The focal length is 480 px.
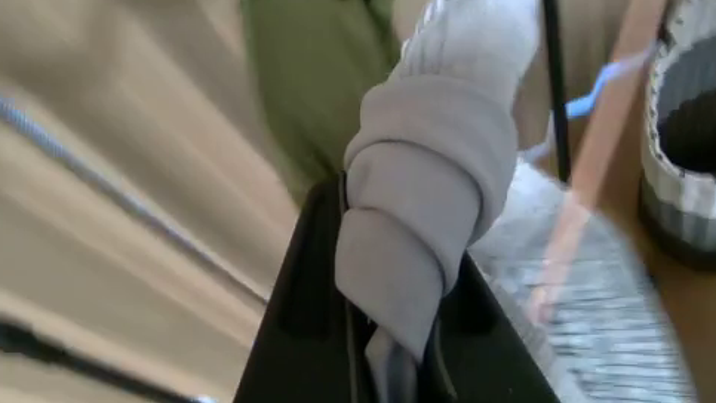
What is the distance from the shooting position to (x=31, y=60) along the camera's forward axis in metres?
0.514

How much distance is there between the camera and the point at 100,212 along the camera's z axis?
2.309 feet

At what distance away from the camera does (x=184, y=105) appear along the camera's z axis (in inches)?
27.82

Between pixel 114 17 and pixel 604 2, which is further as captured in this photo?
pixel 604 2

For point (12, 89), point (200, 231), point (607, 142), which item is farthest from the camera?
point (607, 142)

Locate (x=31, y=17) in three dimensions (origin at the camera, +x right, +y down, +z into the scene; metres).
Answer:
(-0.344, -0.195, 0.488)

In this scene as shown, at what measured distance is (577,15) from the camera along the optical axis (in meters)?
0.949

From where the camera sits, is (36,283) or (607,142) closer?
(36,283)

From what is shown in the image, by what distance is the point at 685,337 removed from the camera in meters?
0.961

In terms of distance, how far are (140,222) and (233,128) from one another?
216mm

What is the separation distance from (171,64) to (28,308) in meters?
0.414

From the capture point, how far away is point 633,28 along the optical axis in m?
1.075

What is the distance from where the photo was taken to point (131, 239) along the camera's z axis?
30.20 inches

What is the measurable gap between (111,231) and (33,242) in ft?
0.367

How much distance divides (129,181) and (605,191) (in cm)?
103.8

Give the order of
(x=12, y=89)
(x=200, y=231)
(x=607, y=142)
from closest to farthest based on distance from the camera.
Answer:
(x=12, y=89) → (x=200, y=231) → (x=607, y=142)

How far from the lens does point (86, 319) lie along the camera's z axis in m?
0.751

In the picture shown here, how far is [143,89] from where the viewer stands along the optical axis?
2.133ft

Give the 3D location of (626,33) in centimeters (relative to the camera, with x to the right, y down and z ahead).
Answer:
(57.9, -36.4, 107.5)

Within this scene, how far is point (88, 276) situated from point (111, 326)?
4.51 inches

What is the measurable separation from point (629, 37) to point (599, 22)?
0.135 meters

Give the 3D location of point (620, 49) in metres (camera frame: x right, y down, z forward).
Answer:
(0.580, -0.337, 1.101)

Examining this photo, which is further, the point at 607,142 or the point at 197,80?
the point at 607,142
